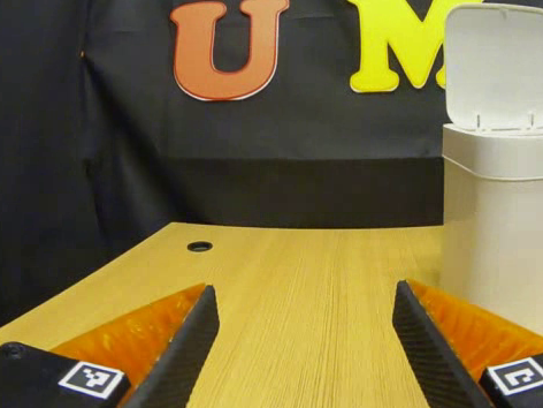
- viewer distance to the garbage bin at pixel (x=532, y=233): 28.2 cm.
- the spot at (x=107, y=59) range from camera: 79.1 cm.
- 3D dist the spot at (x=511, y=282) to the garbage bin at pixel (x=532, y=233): 6.5 cm.
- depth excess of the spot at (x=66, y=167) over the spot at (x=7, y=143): 15.1 cm.
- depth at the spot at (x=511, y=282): 30.9 cm.
